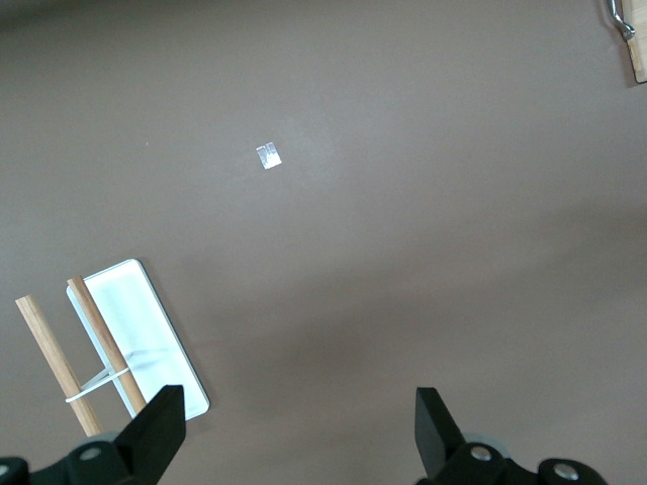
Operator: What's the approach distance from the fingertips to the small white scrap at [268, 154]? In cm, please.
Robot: 37.7
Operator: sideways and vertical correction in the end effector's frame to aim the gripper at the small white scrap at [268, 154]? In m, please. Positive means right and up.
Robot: [-0.069, 0.154]
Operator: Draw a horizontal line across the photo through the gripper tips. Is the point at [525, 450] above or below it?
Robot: below
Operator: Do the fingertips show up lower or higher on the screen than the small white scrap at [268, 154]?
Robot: lower
